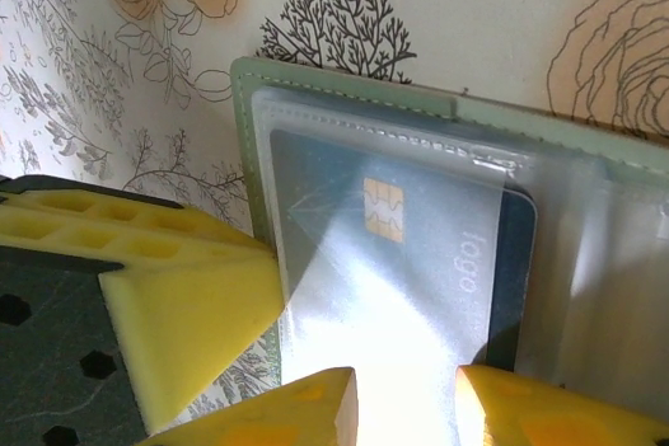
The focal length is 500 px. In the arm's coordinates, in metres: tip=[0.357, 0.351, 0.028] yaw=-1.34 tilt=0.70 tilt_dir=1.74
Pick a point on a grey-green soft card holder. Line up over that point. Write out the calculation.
Grey-green soft card holder: pixel (665, 311)
Where the gripper would land: (428, 374)
Offset right in the picture ≈ 0.036 m
Offset up in the picture ≈ 0.027 m
Picture right, in the arm's axes = (cos(yaw), sin(yaw)) = (cos(-1.34), sin(-1.34)) = (0.229, -0.973)
Picture up, in the arm's axes = (-sin(yaw), cos(yaw)) = (0.973, 0.229)
Move = offset right · picture right + offset up · picture up = 0.036 · (0.229, -0.973) + 0.027 · (0.973, 0.229) = (0.035, -0.029) m
Target = tip + move = (0.357, 0.351) + (0.035, -0.029) = (0.392, 0.322) m
Distance to move = √(0.035² + (-0.029)²) = 0.045 m
Lined up to begin with (within 0.02 m)? 0.045 ≥ 0.02, so no
